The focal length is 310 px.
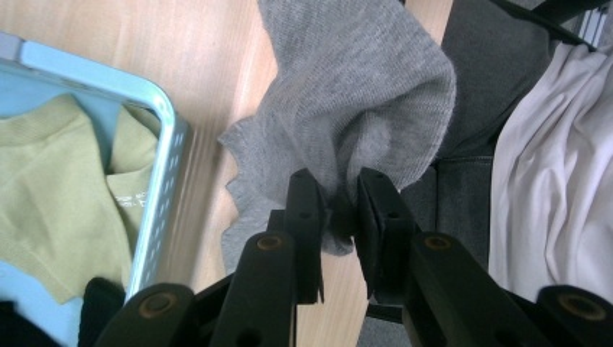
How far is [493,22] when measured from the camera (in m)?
0.340

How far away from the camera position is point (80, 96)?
0.677 feet

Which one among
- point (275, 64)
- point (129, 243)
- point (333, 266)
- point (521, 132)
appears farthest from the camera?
point (521, 132)

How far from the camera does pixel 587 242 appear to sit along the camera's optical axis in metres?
0.298

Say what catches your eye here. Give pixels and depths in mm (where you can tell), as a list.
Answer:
- grey sock (362, 94): 90 mm
- blue basket (159, 117)

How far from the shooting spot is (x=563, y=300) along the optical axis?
5.5 centimetres

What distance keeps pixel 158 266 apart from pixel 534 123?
15.94 inches

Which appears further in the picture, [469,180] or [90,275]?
[469,180]

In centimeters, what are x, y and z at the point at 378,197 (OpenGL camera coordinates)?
(1.9, -0.6, -8.5)

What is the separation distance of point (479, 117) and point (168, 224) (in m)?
0.347

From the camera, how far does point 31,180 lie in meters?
0.197

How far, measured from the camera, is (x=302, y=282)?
0.076 m

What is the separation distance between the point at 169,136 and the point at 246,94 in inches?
3.74

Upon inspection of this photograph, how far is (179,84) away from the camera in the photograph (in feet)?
0.726

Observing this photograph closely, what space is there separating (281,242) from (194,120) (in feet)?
0.597

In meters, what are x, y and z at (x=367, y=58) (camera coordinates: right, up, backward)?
(0.017, 0.032, -0.088)

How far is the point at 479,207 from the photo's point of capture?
362 mm

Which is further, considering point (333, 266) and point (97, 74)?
point (333, 266)
